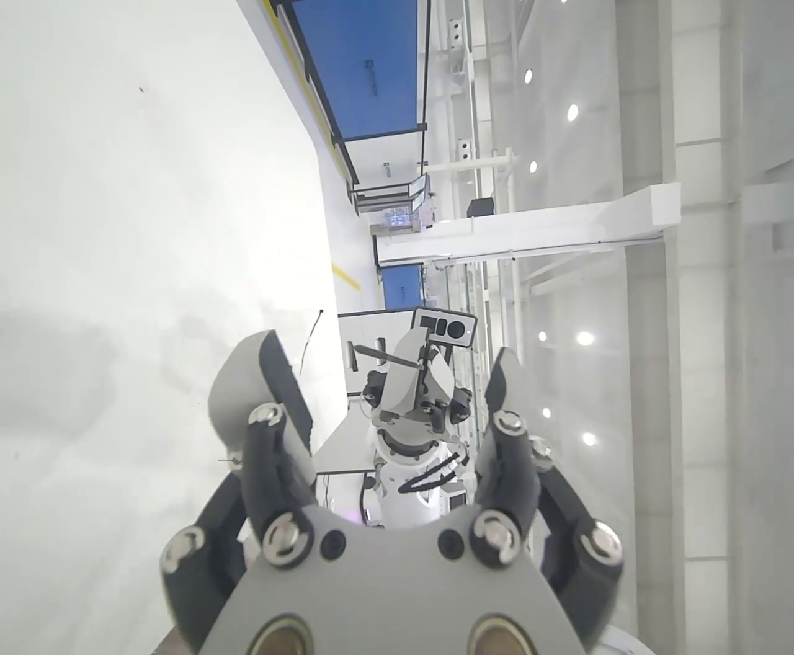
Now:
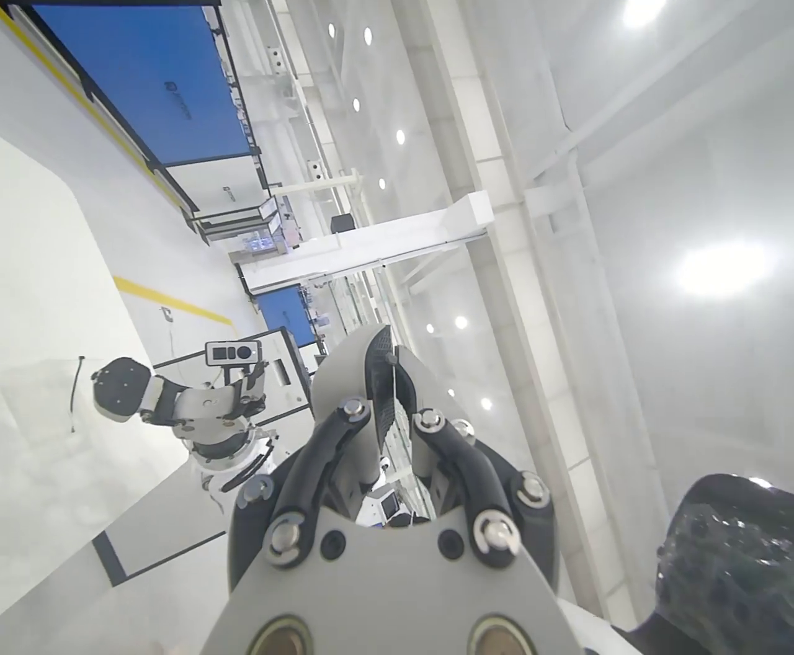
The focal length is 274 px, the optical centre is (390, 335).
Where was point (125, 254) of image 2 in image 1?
hidden
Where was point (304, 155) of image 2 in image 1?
[457, 133]
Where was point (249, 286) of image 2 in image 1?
[378, 258]
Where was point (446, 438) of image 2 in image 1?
on the gripper
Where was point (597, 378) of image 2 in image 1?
[785, 467]
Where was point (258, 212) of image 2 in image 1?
[407, 189]
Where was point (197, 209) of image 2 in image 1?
[357, 182]
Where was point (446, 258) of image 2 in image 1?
[590, 260]
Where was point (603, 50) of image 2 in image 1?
out of view
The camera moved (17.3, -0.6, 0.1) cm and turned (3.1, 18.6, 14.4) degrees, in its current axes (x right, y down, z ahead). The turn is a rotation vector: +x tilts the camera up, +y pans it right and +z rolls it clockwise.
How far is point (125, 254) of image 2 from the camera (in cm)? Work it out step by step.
In image 1: hidden, so can't triangulate
Estimated depth ≈ 143.3 cm
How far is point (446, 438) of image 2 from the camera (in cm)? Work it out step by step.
In image 1: it moves with the camera, so can't triangulate
Estimated depth ≈ 8.1 cm
